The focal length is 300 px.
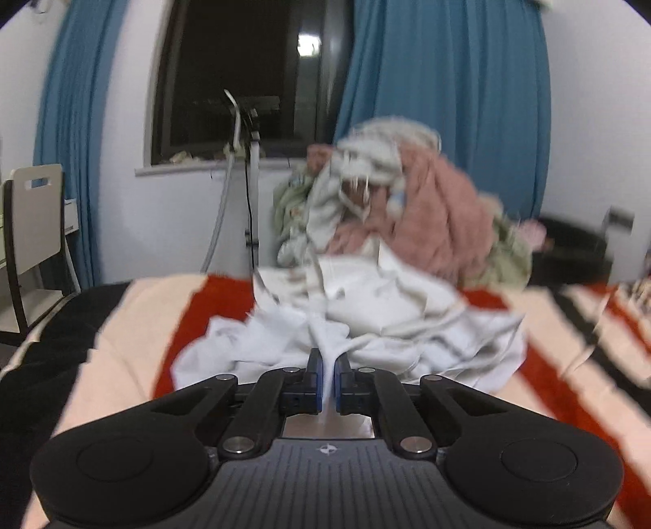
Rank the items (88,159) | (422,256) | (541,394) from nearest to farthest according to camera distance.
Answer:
(541,394) → (422,256) → (88,159)

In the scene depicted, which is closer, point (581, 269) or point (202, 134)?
point (581, 269)

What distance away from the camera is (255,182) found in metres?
1.098

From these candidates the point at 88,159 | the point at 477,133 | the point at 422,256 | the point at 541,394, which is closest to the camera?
the point at 541,394

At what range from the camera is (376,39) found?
1.161 meters

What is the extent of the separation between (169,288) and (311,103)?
1.434 metres

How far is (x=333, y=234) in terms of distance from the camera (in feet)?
3.482

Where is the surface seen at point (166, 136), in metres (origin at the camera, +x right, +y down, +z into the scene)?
(-0.877, -0.797, 1.324)

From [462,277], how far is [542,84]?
164.6 centimetres

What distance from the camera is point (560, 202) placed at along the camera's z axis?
1.483 m

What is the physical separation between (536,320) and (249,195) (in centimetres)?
105.1

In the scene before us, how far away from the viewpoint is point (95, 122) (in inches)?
42.11

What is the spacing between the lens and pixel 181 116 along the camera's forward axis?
1307 millimetres

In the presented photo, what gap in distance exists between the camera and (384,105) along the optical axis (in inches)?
51.12

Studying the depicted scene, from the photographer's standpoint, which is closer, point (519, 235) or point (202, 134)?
point (519, 235)

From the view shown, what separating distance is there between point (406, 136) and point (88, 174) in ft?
5.162

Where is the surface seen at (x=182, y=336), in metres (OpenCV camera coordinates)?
(-0.160, 0.057, 0.302)

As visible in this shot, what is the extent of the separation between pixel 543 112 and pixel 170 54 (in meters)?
2.313

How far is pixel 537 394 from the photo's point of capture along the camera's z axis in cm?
26.8

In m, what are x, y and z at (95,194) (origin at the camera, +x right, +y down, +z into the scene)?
(-1.259, -0.485, 1.219)

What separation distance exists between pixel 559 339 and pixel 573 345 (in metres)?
0.030

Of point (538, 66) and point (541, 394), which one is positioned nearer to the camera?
point (541, 394)

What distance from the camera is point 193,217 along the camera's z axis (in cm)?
140.3
